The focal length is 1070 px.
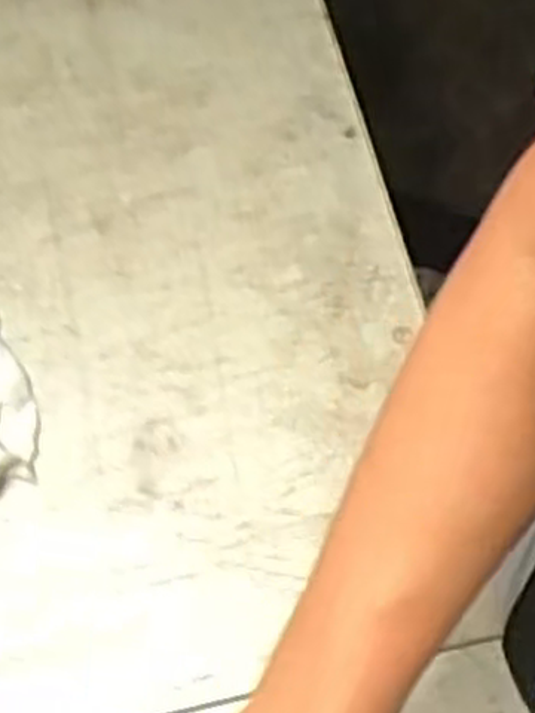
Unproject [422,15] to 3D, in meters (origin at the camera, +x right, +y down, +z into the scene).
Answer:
(0.227, -0.499, 1.559)

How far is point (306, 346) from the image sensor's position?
1.796ft

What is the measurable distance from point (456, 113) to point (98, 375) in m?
1.122

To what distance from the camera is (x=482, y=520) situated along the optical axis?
0.332 m

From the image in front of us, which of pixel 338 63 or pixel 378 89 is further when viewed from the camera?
pixel 378 89

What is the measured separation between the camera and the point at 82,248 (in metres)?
0.576

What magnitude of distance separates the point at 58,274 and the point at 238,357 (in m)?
0.109

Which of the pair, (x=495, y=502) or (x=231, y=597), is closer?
(x=495, y=502)

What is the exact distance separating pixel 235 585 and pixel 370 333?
14.7 cm

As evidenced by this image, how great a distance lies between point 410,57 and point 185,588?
1162 millimetres

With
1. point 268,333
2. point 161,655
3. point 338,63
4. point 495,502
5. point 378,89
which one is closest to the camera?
point 495,502

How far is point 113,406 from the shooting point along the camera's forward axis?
53.9 centimetres

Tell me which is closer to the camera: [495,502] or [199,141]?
[495,502]

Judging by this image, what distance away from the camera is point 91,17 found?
631 mm

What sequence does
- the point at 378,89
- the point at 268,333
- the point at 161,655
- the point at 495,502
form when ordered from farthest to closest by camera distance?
1. the point at 378,89
2. the point at 268,333
3. the point at 161,655
4. the point at 495,502

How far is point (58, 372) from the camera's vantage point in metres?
0.547

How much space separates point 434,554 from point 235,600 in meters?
0.186

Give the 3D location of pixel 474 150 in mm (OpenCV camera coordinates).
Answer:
(305, -303, 1573)

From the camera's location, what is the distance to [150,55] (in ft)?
2.044

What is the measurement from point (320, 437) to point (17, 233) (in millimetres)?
201

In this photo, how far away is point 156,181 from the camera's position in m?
0.593

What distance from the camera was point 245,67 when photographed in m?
0.621

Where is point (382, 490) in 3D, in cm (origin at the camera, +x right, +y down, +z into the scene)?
(3.6, 4.2, 33.8)
